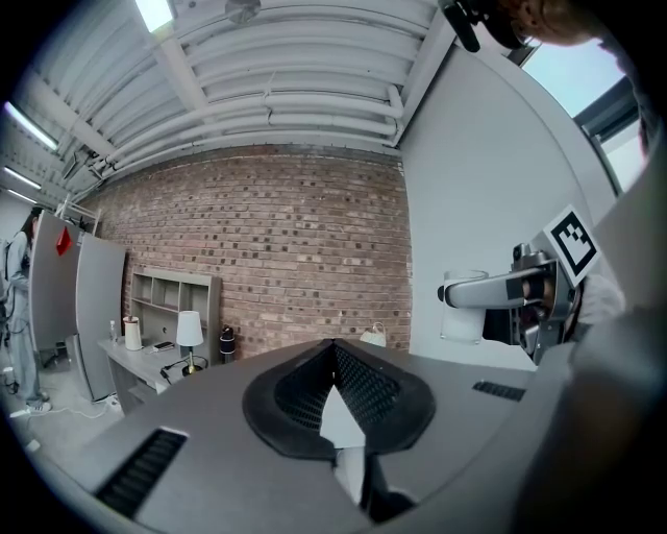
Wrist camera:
1. From this vantage point, how far off is pixel (x=273, y=258)? Answer in a sentence.
That's 103.4 cm.
2. Find the distance between the cup seen at (x=462, y=324) and the camera. Answer in a sentence.
That's 12.3 cm.
3. How far would I have to move to get from pixel (x=204, y=185) to the cup seen at (x=462, y=324) in a straight line? Tell me briefly.
Around 172.4 cm, point to point.
4. Give me the depth of pixel (x=349, y=261). Tell me briefly.
Looks like 107.8 cm.
5. Any idea how far pixel (x=349, y=261) is from pixel (x=440, y=232)? Tell me briefly.
Around 61.9 cm, point to point.
